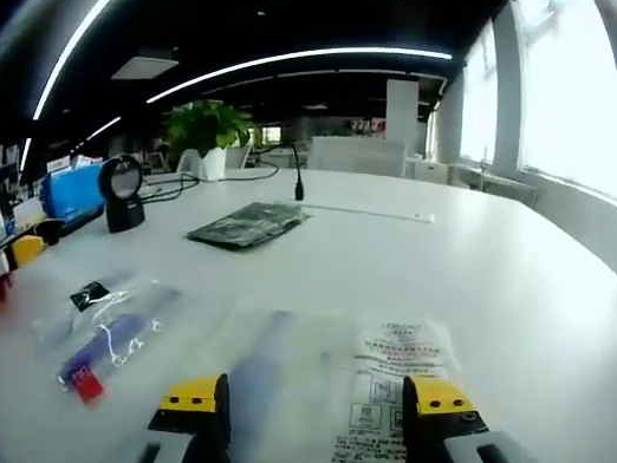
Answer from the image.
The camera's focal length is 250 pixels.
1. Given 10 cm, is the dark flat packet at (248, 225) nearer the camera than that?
no
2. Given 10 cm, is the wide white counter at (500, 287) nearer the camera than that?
no
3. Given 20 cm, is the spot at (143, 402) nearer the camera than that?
yes
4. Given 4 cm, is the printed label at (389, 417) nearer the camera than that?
no
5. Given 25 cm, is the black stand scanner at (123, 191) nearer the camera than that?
no
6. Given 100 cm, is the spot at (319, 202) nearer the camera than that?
yes
